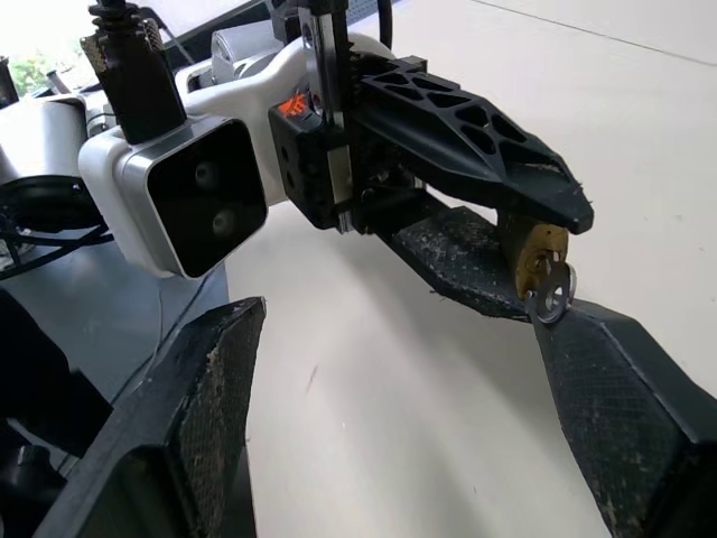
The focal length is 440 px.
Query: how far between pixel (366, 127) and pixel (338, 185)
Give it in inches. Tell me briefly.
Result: Around 0.8 inches.
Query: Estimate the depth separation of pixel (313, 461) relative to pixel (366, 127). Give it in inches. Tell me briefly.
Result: by 3.5 inches
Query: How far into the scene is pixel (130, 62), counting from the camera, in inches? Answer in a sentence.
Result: It's 4.3 inches away.
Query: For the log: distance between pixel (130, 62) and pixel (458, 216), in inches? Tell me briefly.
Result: Estimated: 3.8 inches.
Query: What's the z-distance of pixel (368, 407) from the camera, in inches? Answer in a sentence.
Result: The camera is 8.8 inches from pixel (368, 407).
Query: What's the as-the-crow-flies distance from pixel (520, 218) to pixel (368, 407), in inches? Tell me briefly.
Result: Close to 6.0 inches.
